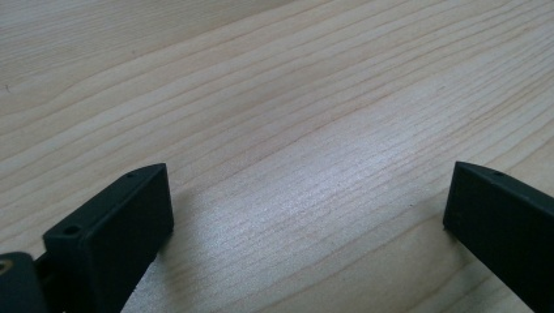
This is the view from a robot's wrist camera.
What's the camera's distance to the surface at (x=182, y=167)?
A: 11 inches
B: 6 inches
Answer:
B: 6 inches
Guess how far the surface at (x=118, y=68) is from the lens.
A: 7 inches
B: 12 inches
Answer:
A: 7 inches
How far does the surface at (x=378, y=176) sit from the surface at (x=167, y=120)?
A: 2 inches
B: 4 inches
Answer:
B: 4 inches
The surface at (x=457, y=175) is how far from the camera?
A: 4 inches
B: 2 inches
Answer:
A: 4 inches
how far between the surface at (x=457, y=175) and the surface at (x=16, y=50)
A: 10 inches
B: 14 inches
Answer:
A: 10 inches
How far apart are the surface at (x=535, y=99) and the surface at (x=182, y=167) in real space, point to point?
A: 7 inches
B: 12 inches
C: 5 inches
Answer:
A: 7 inches
